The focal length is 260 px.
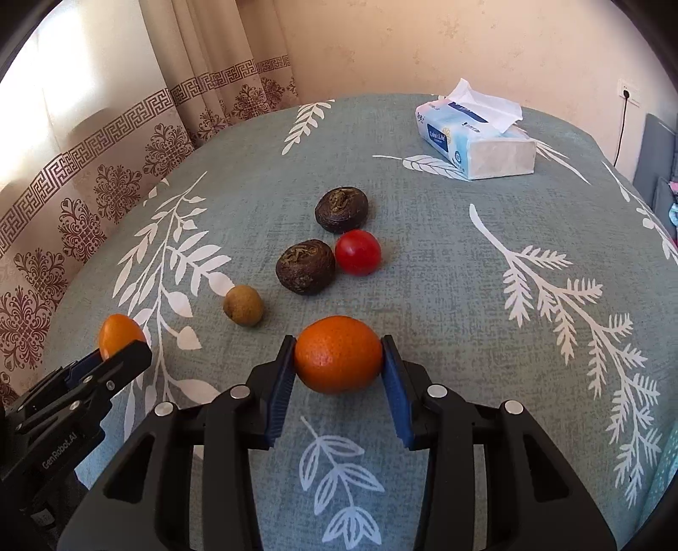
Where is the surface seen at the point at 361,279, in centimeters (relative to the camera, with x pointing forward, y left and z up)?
(16.9, -1.6, -0.1)

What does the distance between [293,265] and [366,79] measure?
0.976m

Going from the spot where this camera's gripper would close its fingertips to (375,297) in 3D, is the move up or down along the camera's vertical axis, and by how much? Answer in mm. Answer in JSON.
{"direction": "up", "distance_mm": 25}

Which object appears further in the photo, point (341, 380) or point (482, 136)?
point (482, 136)

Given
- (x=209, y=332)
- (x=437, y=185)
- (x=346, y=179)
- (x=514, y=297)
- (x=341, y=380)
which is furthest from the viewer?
(x=346, y=179)

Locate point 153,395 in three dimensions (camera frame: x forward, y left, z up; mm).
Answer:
(137, 129, -83)

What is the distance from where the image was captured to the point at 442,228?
181 mm

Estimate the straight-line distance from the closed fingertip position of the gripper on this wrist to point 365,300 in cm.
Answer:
4.0

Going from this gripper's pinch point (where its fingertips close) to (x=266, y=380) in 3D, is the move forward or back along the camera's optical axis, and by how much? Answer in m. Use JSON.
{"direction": "back", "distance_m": 0.044}

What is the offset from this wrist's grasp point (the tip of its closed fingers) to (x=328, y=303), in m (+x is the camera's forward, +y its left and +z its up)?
(0.033, 0.006, 0.021)

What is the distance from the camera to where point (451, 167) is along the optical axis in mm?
231

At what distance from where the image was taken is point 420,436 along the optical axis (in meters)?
0.063

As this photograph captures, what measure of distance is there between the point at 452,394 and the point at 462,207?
0.163 metres

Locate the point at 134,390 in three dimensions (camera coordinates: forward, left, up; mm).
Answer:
(141, 153, -86)

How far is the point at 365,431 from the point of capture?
0.110m

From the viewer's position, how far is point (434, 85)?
0.725m

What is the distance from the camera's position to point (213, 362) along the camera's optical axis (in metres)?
0.149

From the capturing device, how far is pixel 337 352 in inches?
3.93

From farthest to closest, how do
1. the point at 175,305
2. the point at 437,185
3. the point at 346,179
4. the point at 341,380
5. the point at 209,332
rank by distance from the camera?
the point at 346,179
the point at 437,185
the point at 175,305
the point at 209,332
the point at 341,380

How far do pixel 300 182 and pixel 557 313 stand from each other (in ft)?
0.840

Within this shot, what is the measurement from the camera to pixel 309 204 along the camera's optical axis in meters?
0.230

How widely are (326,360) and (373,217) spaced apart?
5.34 inches

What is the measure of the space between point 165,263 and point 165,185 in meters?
0.227

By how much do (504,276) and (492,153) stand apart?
0.416ft

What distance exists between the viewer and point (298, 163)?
0.290m

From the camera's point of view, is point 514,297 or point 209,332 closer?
point 514,297

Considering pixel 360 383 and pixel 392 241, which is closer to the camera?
pixel 360 383
